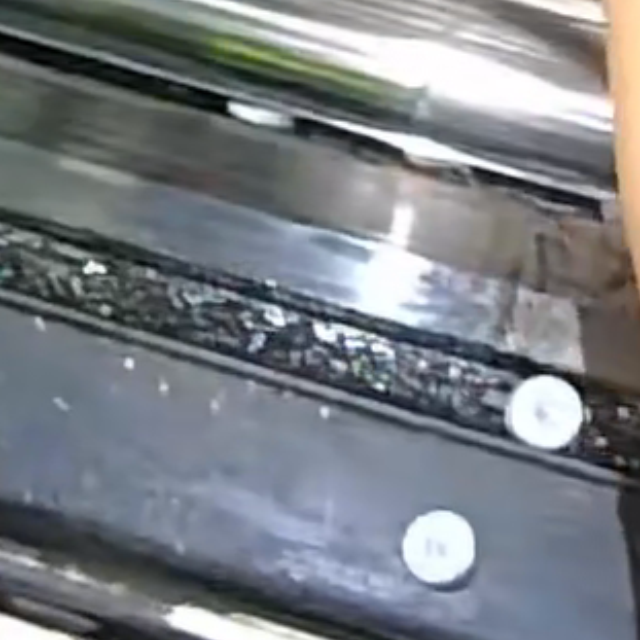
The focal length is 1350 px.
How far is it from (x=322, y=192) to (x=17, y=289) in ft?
0.529

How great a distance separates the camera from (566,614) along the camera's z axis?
0.528 m

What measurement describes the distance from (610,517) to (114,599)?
0.202 metres

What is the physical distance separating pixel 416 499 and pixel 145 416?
0.120 m

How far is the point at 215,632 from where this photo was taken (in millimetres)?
464

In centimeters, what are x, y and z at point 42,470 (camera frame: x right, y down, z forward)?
(-11.7, 6.3, 56.3)

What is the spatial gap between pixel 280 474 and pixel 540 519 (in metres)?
0.108

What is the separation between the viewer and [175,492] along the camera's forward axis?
0.557 metres

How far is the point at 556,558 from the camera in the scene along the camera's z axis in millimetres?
534

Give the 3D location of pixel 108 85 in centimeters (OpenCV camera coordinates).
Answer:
(-9.1, -10.0, 59.6)

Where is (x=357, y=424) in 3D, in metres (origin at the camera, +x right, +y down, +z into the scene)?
(0.015, 0.044, 0.559)

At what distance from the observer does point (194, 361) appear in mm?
573

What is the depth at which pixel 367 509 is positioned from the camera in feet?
1.797

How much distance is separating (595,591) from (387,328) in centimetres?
13.8

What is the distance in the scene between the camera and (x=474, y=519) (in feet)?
1.773

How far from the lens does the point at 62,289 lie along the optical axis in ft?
1.927

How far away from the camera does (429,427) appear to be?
55.4 centimetres

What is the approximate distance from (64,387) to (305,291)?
0.361 ft
